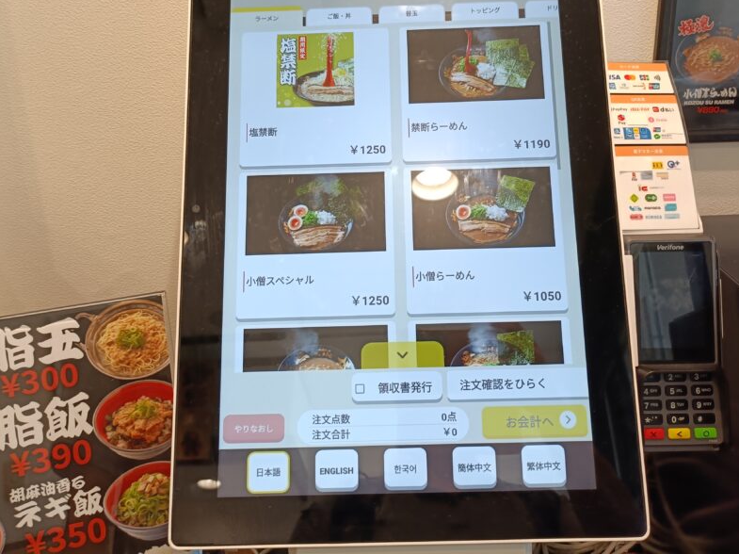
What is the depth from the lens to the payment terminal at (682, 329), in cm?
64.2
